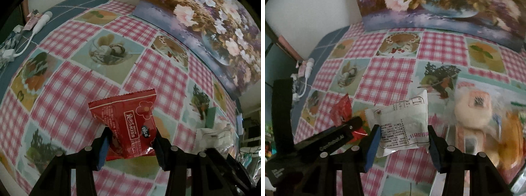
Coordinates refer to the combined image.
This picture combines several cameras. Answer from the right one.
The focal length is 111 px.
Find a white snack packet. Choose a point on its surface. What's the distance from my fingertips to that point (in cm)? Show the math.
Where the fingertips would meet: at (402, 128), depth ≈ 12.9 cm
White snack packet: at (403, 124), depth ≈ 11.3 cm
Forward = object depth - fingertip depth = 11.3 - 12.9 = -1.6 cm
Right of the fingertips ≈ 0.1 cm
Down from the fingertips ≈ -0.9 cm
Straight-line distance = √(forward² + right² + down²) = √((-1.6)² + 0.1² + (-0.9)²) = 1.8 cm
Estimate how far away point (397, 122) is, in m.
0.12
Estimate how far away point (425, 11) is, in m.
0.25
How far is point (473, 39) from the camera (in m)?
0.24
